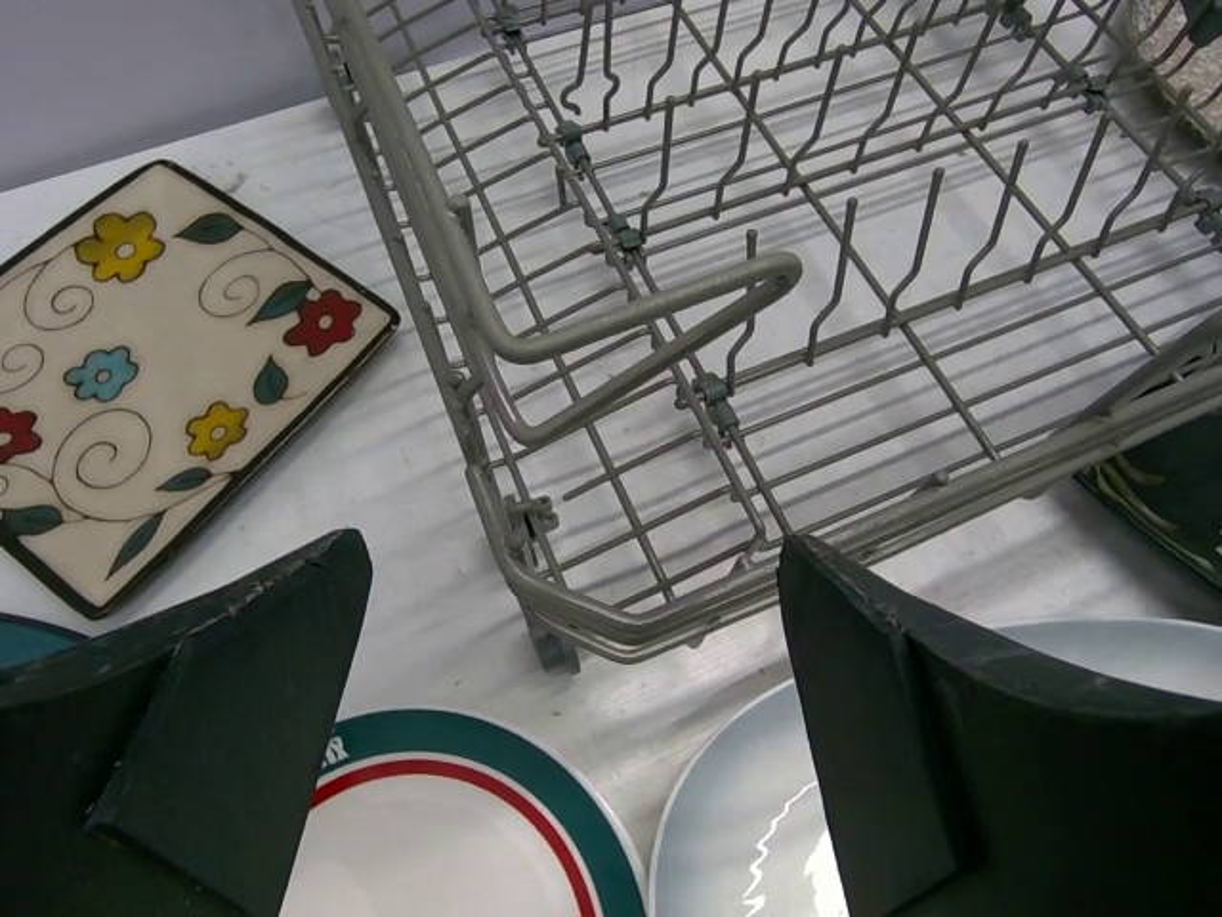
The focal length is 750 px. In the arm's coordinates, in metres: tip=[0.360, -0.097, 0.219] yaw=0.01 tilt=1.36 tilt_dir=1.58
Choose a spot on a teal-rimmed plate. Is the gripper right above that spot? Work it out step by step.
Teal-rimmed plate: pixel (459, 803)
Spot straight below the gripper: (585, 717)
Offset right in the picture ≈ -0.052 m
Offset up in the picture ≈ -0.036 m
Picture right, in the arm's axes = (cos(yaw), sin(yaw)) = (cos(0.01), sin(0.01)) = (1.000, 0.010)
Picture up, in the arm's axes = (-sin(yaw), cos(yaw)) = (-0.010, 1.000)
Move = offset right × picture right + offset up × picture up = -0.052 × (1.000, 0.010) + (-0.036) × (-0.010, 1.000) = (-0.052, -0.037) m
New position = tip + move = (0.360, -0.097) + (-0.052, -0.037) = (0.308, -0.134) m
Distance to move = √((-0.052)² + (-0.037)²) = 0.064 m
Lined up (within 0.02 m)? 0.064 ≥ 0.02, so no
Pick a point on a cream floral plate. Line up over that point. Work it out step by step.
Cream floral plate: pixel (153, 363)
Spot straight below the gripper: (585, 717)
Offset right in the picture ≈ -0.235 m
Offset up in the picture ≈ 0.179 m
Picture right, in the arm's axes = (cos(yaw), sin(yaw)) = (cos(0.01), sin(0.01)) = (1.000, 0.010)
Picture up, in the arm's axes = (-sin(yaw), cos(yaw)) = (-0.010, 1.000)
Move = offset right × picture right + offset up × picture up = -0.235 × (1.000, 0.010) + 0.179 × (-0.010, 1.000) = (-0.237, 0.177) m
New position = tip + move = (0.360, -0.097) + (-0.237, 0.177) = (0.123, 0.080) m
Distance to move = √((-0.237)² + 0.177²) = 0.296 m
Lined up to begin with (within 0.02 m)? 0.296 ≥ 0.02, so no
